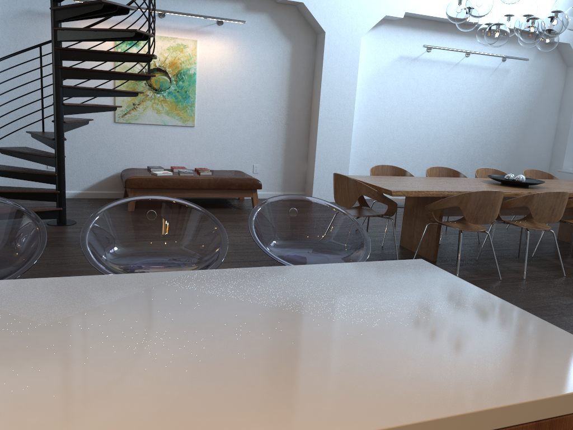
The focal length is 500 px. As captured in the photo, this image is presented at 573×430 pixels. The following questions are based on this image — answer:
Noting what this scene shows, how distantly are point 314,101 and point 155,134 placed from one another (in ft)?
8.08

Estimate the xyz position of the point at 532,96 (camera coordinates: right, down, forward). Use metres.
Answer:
(4.60, -2.21, 9.28)

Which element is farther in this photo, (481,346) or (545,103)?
(545,103)

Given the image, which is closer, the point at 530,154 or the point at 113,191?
the point at 113,191

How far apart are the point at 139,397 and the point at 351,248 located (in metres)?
1.38

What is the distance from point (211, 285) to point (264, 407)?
0.64 meters

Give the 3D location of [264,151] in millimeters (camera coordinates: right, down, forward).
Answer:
(-342, -982, 7676)

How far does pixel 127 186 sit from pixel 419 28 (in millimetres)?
5348

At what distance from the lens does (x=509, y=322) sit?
1.38m

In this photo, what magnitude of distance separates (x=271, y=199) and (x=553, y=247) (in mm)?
4971

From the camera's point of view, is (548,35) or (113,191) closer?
(548,35)

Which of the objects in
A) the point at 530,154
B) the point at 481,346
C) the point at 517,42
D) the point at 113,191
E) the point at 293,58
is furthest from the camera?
the point at 530,154

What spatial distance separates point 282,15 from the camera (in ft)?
24.0

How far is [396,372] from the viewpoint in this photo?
1071 millimetres

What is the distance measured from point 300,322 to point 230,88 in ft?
21.1

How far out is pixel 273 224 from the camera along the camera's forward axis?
7.26ft

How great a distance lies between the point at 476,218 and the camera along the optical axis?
14.3 ft

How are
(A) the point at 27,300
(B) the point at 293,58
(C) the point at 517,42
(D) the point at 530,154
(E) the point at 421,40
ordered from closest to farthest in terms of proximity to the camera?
(A) the point at 27,300, (B) the point at 293,58, (E) the point at 421,40, (C) the point at 517,42, (D) the point at 530,154

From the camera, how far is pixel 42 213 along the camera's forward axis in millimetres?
5310

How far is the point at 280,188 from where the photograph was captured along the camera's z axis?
7.90 meters

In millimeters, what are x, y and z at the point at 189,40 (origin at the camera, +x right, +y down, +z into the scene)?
(-1355, -2441, 6927)

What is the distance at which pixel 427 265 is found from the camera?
73.4 inches

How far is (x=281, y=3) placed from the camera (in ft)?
23.8
